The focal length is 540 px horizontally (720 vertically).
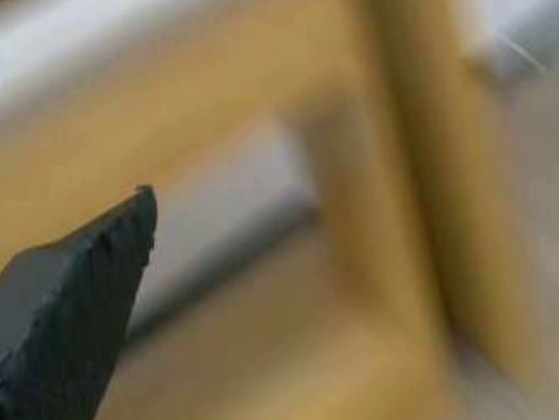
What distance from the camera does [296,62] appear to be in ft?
2.044

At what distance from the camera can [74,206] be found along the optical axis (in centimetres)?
57.1

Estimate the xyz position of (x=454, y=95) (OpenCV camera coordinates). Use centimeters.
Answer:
(22.1, -11.0, 66.2)

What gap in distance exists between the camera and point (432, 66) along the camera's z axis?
0.649 metres

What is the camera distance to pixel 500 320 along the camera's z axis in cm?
75.9

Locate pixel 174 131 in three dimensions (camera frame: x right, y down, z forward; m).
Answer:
(-0.111, -0.063, 0.591)

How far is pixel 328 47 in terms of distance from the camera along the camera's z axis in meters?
0.634

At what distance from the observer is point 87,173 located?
56.9 cm

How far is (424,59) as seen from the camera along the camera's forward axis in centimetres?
64.8

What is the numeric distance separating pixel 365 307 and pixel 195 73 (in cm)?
39.2

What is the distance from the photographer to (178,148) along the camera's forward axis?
1.952 ft

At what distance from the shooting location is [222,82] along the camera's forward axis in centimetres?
59.8

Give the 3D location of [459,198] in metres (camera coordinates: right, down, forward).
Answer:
(0.247, -0.012, 0.715)
